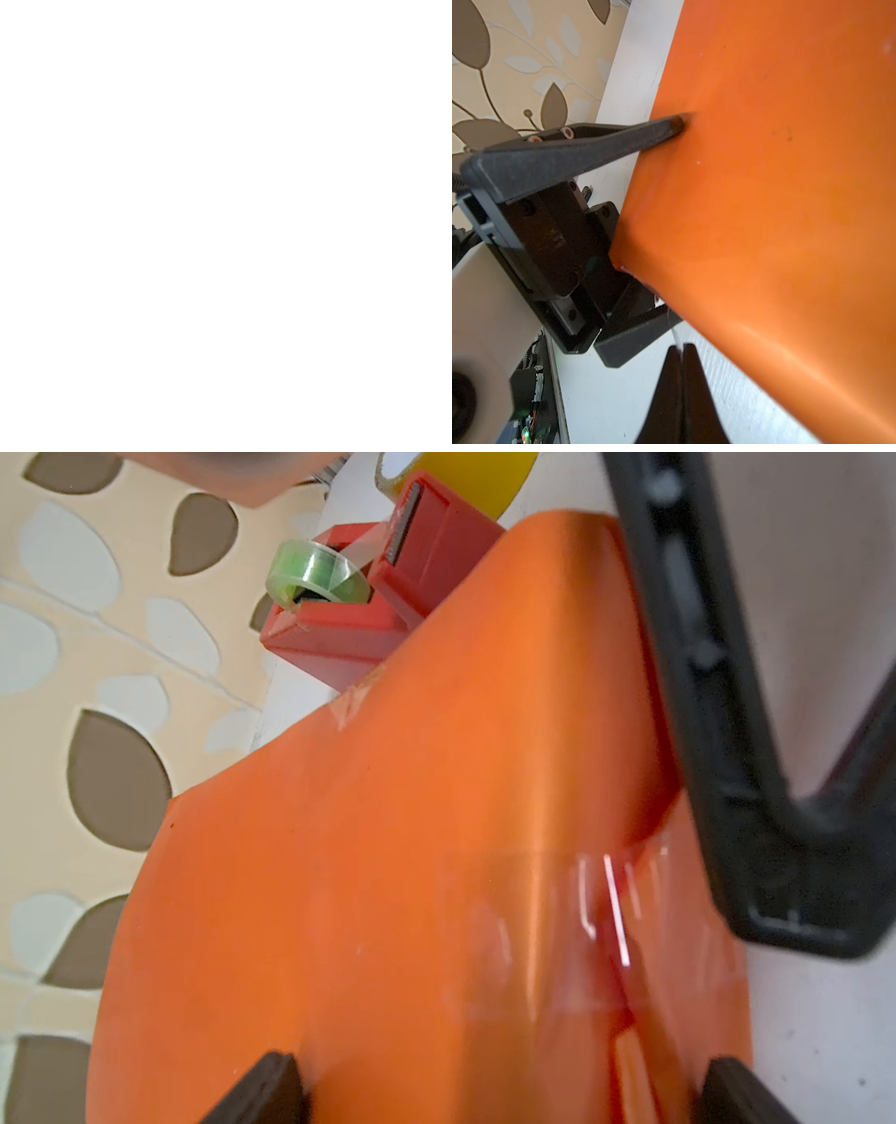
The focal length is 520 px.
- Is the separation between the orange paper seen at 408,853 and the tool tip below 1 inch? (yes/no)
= no
